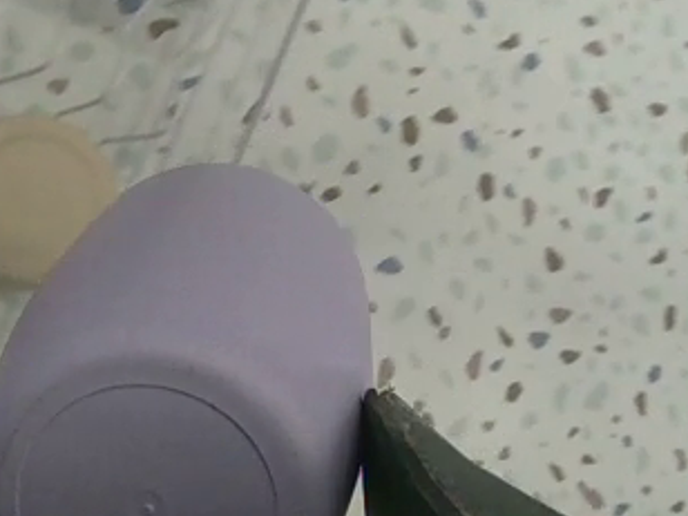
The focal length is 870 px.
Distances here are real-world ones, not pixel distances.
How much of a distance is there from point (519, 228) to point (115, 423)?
1.731 ft

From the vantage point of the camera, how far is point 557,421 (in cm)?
63.2

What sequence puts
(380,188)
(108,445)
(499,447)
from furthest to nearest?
(499,447) → (380,188) → (108,445)

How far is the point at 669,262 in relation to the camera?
70.1 centimetres

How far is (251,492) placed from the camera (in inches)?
4.60

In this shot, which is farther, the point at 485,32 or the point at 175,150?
the point at 485,32

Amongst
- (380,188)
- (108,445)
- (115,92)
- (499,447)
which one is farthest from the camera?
(499,447)

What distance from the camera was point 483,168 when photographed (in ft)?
1.976

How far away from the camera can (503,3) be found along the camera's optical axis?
616 mm

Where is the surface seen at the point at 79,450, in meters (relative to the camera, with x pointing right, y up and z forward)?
(-0.035, -0.026, 0.113)

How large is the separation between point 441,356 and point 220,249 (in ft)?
1.466

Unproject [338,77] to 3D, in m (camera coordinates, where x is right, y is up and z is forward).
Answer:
(-0.005, 0.111, 0.540)

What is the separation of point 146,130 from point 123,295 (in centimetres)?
36.3

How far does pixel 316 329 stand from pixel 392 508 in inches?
1.25

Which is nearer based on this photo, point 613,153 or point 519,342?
point 519,342

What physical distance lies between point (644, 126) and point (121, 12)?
1.359 ft

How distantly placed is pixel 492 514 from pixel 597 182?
0.597 m

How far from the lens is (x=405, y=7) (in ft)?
1.872

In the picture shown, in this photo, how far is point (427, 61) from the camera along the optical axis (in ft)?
1.898

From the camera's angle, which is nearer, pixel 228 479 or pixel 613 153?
pixel 228 479

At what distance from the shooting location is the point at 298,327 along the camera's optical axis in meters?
0.134

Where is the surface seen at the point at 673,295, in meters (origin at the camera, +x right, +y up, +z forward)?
(0.250, -0.029, 0.703)

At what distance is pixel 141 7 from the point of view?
1.544 ft
